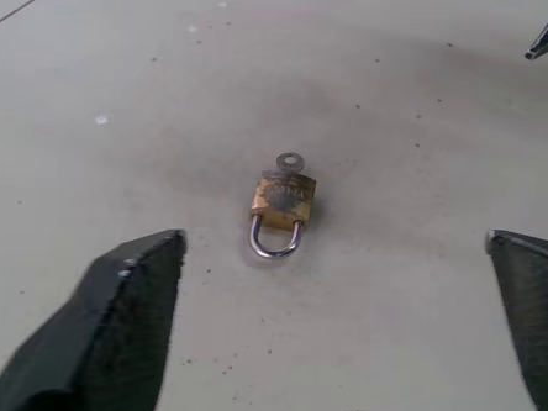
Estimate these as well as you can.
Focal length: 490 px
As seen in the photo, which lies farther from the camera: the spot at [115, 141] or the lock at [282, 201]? spot at [115, 141]
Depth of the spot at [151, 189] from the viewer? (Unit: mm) 204
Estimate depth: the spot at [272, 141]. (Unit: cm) 22.7
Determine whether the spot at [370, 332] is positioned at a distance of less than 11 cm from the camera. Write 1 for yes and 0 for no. 0
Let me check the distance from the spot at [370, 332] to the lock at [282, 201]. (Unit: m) 0.060
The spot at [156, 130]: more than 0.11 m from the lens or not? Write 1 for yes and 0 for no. 1
